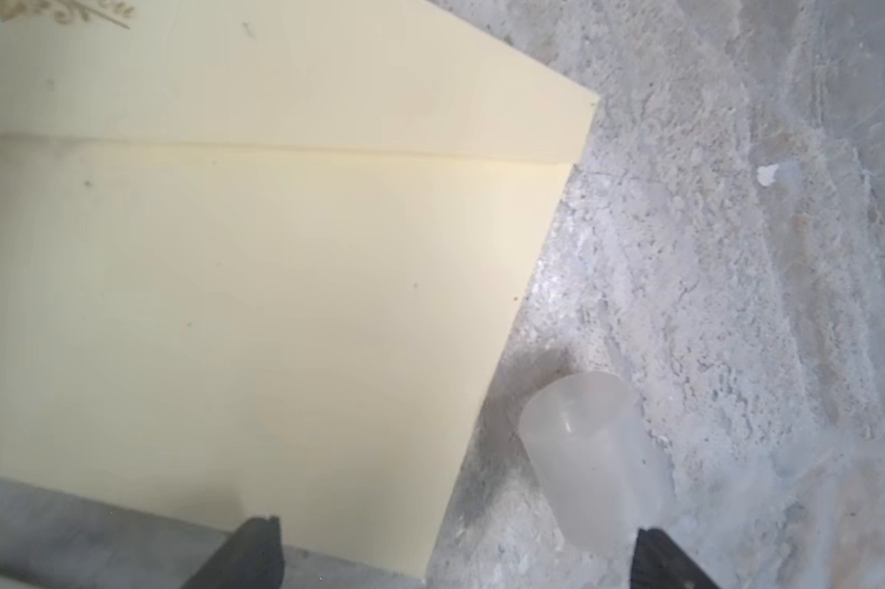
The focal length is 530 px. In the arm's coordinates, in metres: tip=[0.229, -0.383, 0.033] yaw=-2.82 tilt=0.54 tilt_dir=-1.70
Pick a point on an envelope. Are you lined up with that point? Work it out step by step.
Envelope: at (185, 279)
Where the gripper would land: (422, 484)
Gap right in the image ≈ -0.048 m
Gap up in the image ≈ 0.043 m
Image right, in the arm's axes = (cos(yaw), sin(yaw)) = (cos(-2.82), sin(-2.82)) = (-0.949, -0.316)
Image up, in the arm's axes = (-sin(yaw), cos(yaw)) = (0.316, -0.949)
Move = gap right · image right + gap up · image up = -0.048 · (-0.949, -0.316) + 0.043 · (0.316, -0.949) = (0.059, -0.026) m
Goal = tip + move = (0.229, -0.383) + (0.059, -0.026) = (0.288, -0.409) m
Length of the move = √(0.059² + (-0.026)²) = 0.064 m
Lined up (within 0.02 m)? 0.064 ≥ 0.02, so no
